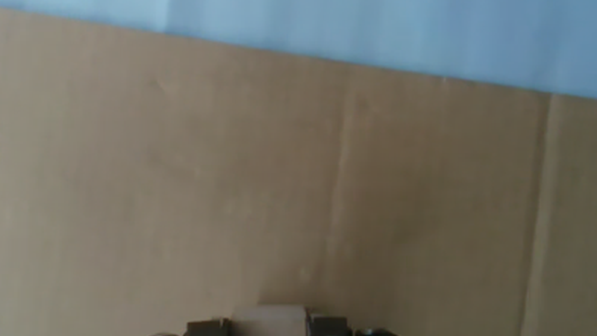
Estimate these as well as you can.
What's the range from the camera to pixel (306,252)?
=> About 29.8 centimeters from the camera.
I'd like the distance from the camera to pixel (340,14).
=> It's about 30.4 centimeters away.
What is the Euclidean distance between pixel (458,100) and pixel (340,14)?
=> Just about 6.5 centimeters.
